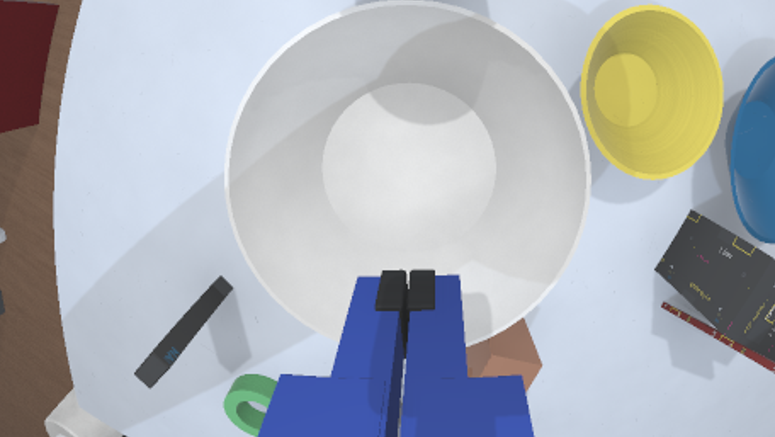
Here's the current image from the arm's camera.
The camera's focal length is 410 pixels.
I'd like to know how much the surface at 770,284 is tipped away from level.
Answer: about 0 degrees
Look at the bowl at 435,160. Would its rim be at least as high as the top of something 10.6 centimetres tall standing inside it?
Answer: no
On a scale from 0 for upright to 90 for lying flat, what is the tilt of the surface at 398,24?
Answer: about 28 degrees
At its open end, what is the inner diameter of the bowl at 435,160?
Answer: about 15.2 centimetres
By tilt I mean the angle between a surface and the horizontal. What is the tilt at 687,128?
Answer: about 61 degrees
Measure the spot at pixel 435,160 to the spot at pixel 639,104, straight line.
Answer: about 12.0 centimetres
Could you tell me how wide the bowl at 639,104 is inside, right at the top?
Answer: about 8.0 centimetres
